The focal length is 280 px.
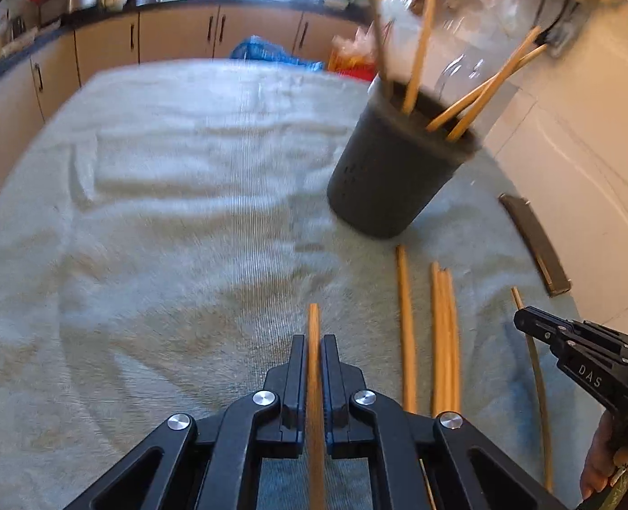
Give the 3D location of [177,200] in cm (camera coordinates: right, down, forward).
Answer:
(-9.9, -4.1, 18.0)

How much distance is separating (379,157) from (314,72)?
0.342 metres

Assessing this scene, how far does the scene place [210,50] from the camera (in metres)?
0.932

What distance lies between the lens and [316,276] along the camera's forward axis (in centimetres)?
17.6

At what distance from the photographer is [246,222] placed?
18.5 cm

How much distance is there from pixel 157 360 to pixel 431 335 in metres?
0.173

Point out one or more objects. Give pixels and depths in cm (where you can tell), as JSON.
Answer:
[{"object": "dark grey round utensil holder", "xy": [389, 184], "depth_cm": 16.7}, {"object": "dark flat phone", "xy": [535, 242], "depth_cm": 28.8}, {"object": "pale grey-green ribbed towel", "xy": [146, 224], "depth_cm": 16.2}, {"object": "long tan wooden chopstick", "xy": [315, 327]}]

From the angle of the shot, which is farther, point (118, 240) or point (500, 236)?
point (500, 236)

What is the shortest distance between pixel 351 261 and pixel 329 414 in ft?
0.418

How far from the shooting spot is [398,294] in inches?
7.33

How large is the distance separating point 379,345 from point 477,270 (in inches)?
5.36

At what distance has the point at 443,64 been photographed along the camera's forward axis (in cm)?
63.7

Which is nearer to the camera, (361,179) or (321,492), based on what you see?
(321,492)

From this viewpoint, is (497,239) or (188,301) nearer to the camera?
(188,301)

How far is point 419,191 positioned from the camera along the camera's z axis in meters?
0.168

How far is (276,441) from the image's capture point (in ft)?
0.202

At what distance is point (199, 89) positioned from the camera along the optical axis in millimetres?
281

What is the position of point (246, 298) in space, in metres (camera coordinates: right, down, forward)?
(-0.039, 0.025, 0.155)
